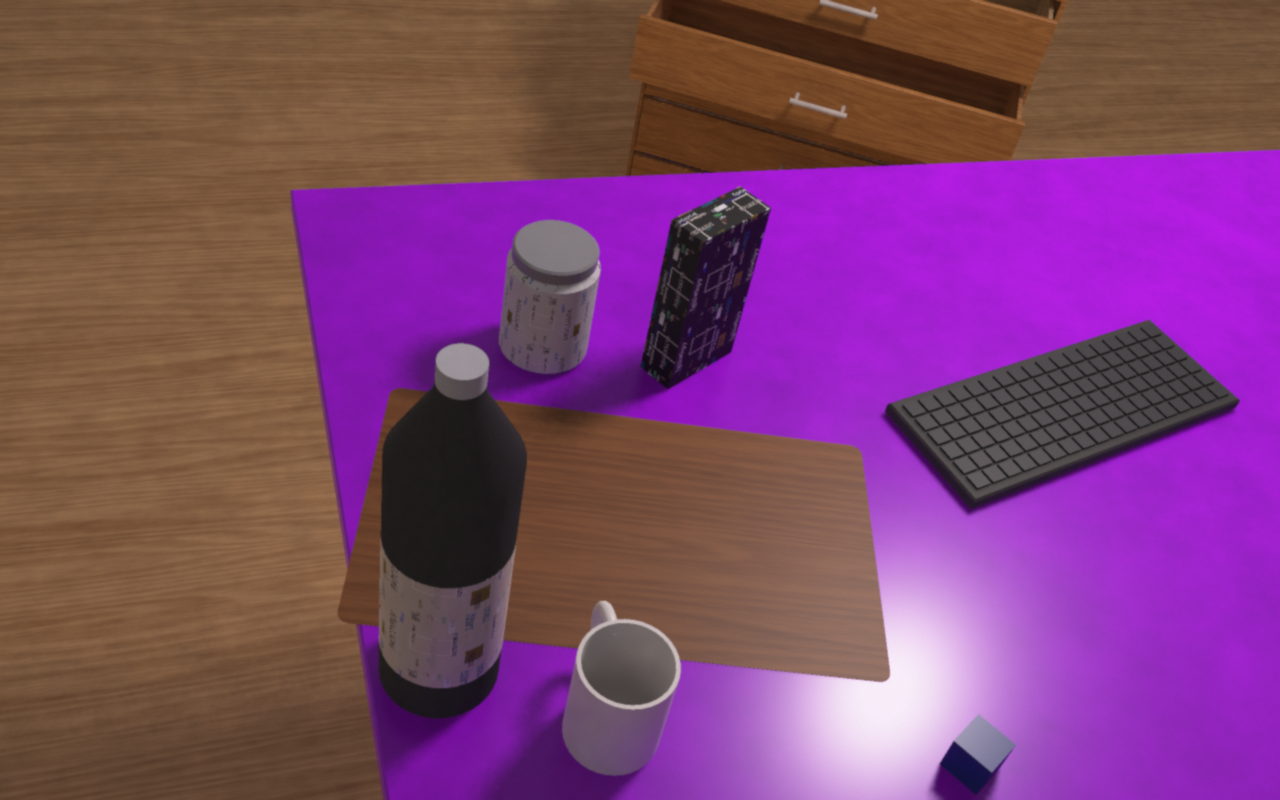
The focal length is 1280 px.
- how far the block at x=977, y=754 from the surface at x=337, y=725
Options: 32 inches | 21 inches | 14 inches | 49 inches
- 49 inches
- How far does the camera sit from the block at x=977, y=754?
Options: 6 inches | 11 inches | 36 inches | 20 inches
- 36 inches
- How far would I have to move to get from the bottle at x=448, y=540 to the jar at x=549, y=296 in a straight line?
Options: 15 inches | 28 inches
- 15 inches
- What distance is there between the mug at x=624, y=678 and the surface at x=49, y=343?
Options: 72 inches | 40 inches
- 72 inches
